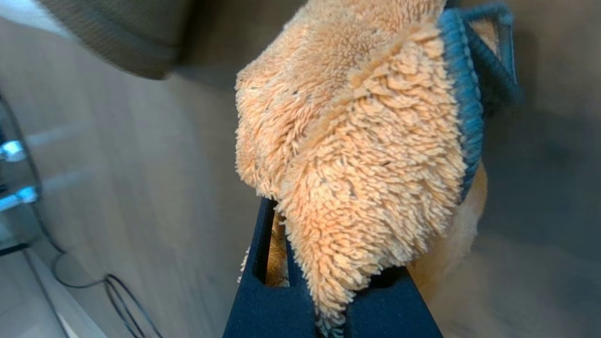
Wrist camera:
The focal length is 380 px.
Judge whether the spot at (60, 281) lies more than 24 in away from the camera.
Yep
please estimate depth for the spot at (156, 139)
Use inches. Number only.
17.5
Please tell me the depth of the spot at (83, 124) as seen from the camera. Use inches. Number only.
22.8
how far the spot at (173, 166) from the spot at (125, 114)
Use inches. Number only.
4.0
